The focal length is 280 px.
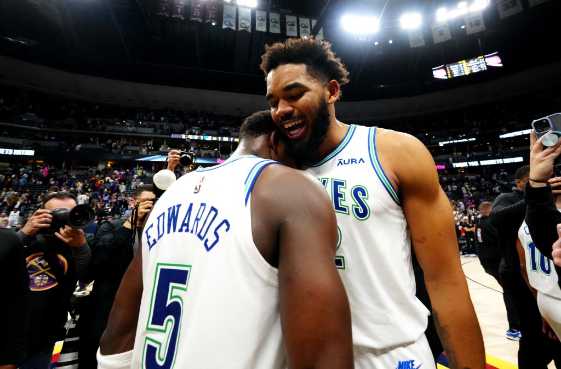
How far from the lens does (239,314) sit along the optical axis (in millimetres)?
810

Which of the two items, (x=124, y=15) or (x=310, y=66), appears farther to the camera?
(x=124, y=15)

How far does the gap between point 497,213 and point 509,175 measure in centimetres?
2807

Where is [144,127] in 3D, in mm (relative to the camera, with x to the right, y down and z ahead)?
(-13310, -5593, 27078)

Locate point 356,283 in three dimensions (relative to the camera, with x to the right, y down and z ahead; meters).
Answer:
(0.33, 0.42, 1.18)

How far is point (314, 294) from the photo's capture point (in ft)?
2.43

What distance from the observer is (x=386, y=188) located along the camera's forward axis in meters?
1.27

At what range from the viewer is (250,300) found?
82cm

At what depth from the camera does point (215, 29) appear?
19.8m

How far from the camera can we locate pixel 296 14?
1830 cm

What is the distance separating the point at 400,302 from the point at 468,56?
2947cm

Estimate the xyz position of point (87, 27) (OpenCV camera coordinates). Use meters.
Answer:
(-14.04, -11.42, 20.11)

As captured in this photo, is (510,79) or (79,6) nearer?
(79,6)

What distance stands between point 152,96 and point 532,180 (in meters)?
29.5

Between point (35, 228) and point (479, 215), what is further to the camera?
point (479, 215)

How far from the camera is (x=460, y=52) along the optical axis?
2316 cm

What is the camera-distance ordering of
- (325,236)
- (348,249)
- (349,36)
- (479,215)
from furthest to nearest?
(349,36)
(479,215)
(348,249)
(325,236)

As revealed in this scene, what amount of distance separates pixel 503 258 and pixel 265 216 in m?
3.63

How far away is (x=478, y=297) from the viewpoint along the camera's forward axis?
578 centimetres

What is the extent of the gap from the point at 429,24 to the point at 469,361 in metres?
22.5

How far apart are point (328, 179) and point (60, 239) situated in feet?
8.41

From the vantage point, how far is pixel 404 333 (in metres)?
1.11

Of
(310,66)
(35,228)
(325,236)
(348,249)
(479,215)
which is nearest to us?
(325,236)
